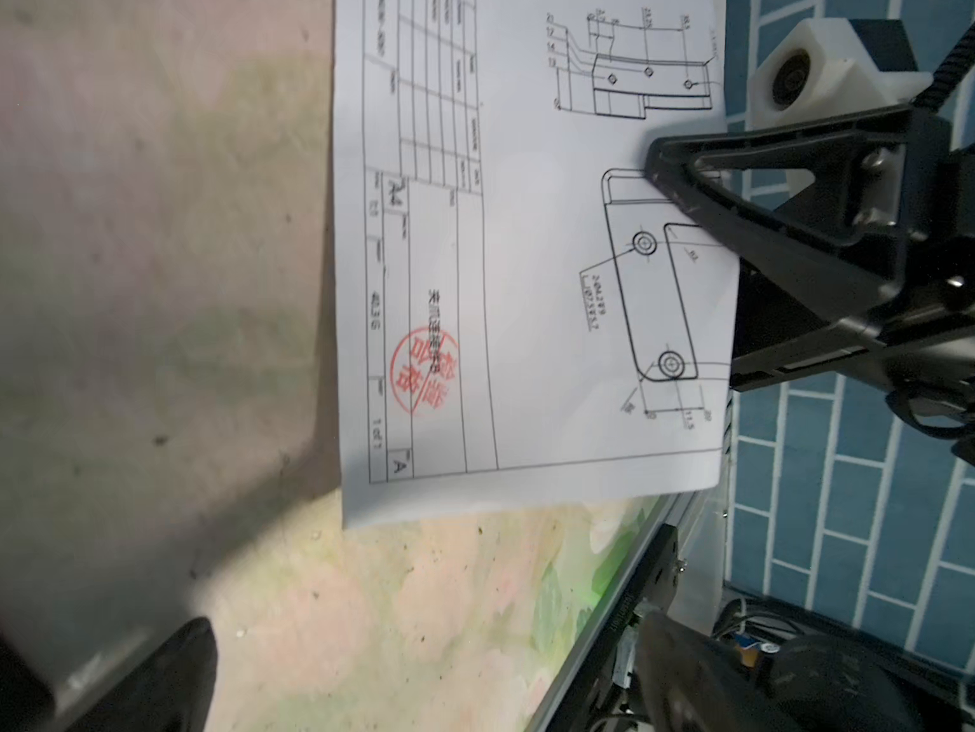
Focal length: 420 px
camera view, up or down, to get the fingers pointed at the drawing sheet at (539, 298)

up

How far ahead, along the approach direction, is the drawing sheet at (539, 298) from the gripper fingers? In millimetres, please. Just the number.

76

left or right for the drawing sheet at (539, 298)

right

